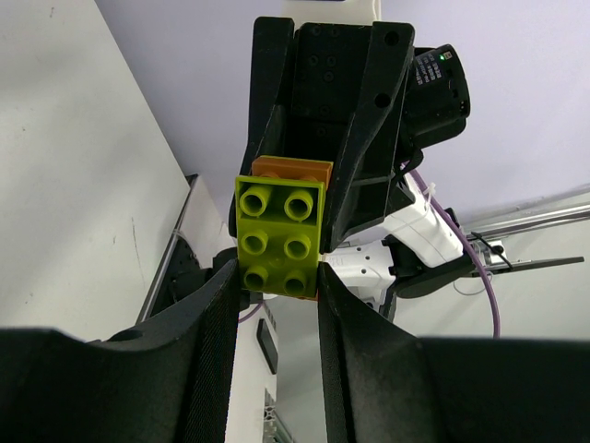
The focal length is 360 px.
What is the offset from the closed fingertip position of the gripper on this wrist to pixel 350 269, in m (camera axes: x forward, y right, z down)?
(0.374, 0.089, 0.048)

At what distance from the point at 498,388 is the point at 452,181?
2.742ft

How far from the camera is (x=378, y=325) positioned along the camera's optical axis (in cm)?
8.3

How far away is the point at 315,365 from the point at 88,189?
3.687 ft

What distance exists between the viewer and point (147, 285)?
0.51 m

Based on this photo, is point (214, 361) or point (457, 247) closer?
point (214, 361)

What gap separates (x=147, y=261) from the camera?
20.52 inches

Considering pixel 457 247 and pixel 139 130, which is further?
pixel 139 130

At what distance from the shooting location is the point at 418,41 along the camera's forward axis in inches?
23.64

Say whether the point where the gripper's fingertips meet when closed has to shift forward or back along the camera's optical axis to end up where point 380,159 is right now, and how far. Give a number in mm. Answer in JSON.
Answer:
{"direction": "forward", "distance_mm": 38}

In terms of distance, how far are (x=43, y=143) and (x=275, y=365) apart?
0.83 metres

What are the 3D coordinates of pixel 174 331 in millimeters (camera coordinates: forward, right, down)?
(77, -25, 23)

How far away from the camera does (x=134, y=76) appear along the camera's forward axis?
62.7 centimetres

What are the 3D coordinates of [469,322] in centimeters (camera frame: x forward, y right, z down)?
(117.9, 58.0, 32.5)

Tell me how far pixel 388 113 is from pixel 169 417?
0.539ft

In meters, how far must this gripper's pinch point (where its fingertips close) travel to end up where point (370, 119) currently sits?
0.08

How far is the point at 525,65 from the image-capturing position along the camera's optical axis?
0.63 meters

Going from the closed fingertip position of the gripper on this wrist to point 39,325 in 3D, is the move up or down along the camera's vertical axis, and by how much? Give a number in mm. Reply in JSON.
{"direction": "down", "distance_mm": 74}

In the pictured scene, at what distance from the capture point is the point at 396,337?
0.242 ft

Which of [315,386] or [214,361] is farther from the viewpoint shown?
[315,386]

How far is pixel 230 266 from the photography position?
135 millimetres

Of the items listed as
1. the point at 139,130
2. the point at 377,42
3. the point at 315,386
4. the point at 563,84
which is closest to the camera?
the point at 377,42

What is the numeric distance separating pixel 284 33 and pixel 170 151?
54.9 cm

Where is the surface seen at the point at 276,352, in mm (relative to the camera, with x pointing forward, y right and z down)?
(1052, -51, 375)

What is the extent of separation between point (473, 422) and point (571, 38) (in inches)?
31.60

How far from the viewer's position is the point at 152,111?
66.8 centimetres

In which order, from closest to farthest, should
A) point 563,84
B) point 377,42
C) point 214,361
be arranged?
point 214,361, point 377,42, point 563,84
